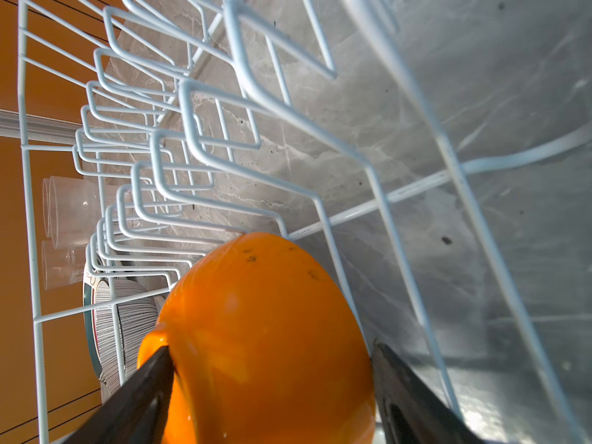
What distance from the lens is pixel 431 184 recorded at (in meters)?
0.109

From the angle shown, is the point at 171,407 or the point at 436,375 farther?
the point at 436,375

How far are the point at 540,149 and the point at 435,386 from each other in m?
0.093

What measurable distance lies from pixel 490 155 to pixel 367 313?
0.266 ft

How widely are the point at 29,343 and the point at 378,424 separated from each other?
0.750m

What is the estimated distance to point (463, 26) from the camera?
0.099 metres

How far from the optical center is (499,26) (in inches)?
3.68

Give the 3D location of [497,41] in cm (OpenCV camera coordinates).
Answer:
(7.1, -6.0, 9.4)

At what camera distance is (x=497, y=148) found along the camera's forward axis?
0.096 metres

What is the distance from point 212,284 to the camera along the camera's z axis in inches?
3.76

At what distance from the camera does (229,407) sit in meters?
0.075

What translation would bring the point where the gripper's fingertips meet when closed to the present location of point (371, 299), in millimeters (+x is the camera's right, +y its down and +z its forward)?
(47, -13, 33)

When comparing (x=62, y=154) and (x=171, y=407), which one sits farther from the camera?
(x=62, y=154)

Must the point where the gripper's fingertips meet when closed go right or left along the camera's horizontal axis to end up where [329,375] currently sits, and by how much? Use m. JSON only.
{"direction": "right", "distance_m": 0.021}

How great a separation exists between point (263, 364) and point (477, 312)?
0.083m

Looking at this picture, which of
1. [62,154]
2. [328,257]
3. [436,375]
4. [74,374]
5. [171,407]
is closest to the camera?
[171,407]

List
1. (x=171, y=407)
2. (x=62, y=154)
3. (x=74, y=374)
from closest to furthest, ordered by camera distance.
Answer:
1. (x=171, y=407)
2. (x=74, y=374)
3. (x=62, y=154)

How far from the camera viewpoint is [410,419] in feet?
0.241

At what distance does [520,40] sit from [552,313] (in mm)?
86

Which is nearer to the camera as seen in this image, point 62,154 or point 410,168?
point 410,168

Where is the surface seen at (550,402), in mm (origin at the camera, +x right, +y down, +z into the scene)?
(83, 56, 92)

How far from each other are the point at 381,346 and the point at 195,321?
67 millimetres

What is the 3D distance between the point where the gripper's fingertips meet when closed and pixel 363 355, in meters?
0.035

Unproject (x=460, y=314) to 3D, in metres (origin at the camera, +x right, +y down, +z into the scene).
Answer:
(0.064, 0.034, 0.106)

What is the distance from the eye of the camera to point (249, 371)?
79 millimetres

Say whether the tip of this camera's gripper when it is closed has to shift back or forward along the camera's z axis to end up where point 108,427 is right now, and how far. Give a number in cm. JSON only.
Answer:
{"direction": "back", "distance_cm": 3.8}

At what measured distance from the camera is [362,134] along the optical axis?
126mm
